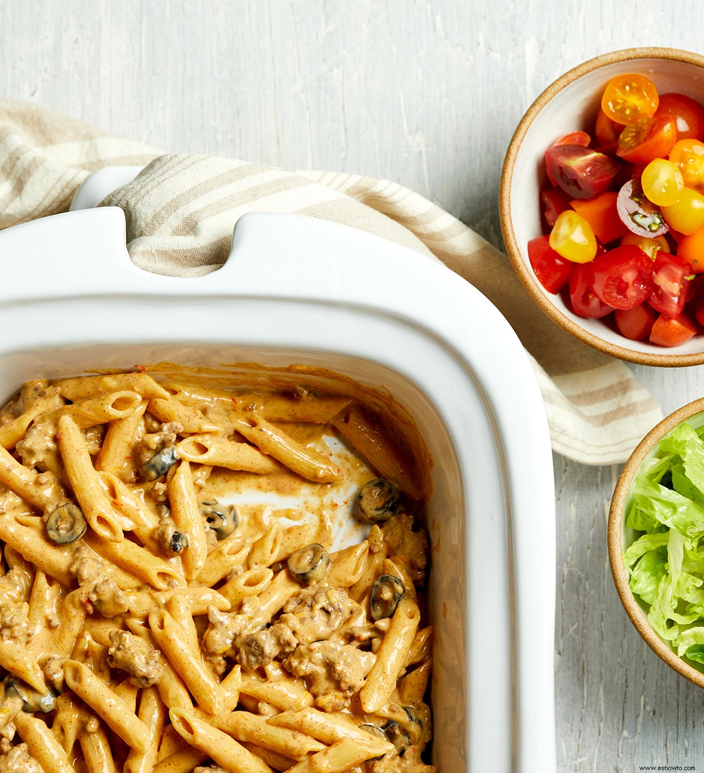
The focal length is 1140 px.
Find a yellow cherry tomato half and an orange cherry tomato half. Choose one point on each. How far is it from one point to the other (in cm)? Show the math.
Yellow cherry tomato half: at (630, 98), depth ~ 42.1 cm
Orange cherry tomato half: at (647, 139), depth ~ 41.9 cm
Difference across the image ~ 1.7 cm
Depth difference = 42.1 - 41.9 = 0.2 cm
Straight-line distance = sqrt(difference across the image**2 + depth difference**2) = sqrt(1.7**2 + 0.2**2) = 1.7 cm
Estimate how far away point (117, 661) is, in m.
0.379
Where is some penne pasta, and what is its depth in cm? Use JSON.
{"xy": [86, 482], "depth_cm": 38.7}
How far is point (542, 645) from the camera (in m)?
0.370
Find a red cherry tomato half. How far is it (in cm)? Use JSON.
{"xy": [580, 170], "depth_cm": 41.9}
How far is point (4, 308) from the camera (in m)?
0.370
